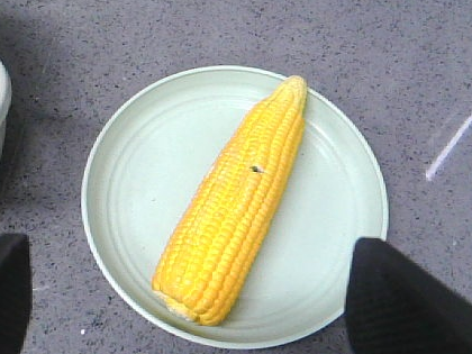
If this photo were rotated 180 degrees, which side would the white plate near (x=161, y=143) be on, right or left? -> Right.
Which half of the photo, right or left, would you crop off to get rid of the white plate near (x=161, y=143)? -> Left.
